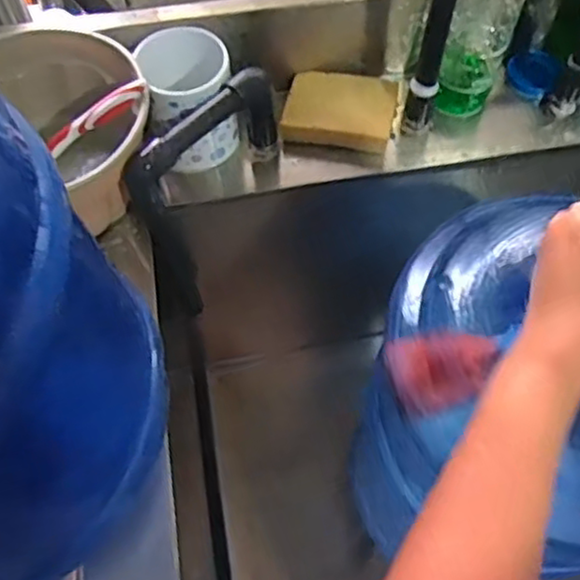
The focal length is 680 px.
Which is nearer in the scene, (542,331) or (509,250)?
(542,331)

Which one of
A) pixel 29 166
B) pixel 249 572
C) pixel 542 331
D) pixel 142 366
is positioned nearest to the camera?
pixel 29 166

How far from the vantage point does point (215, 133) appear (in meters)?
0.609

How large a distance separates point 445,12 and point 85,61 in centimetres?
30.0

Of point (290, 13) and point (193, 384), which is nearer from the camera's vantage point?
point (290, 13)

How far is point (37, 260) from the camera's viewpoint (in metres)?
0.299

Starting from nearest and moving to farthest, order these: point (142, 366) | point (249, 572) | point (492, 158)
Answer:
point (142, 366), point (492, 158), point (249, 572)

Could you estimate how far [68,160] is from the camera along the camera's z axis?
22.95 inches

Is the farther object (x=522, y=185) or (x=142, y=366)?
(x=522, y=185)

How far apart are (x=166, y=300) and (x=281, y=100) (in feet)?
0.767

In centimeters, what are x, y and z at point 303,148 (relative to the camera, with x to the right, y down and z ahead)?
(1.3, -13.6, 65.1)

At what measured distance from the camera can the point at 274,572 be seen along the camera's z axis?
0.799 meters

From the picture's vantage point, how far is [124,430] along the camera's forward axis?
1.361ft

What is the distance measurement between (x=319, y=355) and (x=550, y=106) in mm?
549

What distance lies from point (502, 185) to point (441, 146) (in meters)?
0.090

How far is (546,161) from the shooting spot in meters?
0.676

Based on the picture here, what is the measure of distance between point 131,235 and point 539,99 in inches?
16.42

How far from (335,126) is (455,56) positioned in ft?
0.438

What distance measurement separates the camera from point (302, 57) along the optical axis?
65.1 cm

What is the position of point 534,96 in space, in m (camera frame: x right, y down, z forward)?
(0.244, -0.193, 0.665)

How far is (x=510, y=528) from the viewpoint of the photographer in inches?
12.88

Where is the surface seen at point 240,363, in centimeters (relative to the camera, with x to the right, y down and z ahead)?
(-6.5, 9.5, 90.4)

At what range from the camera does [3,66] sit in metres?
0.585
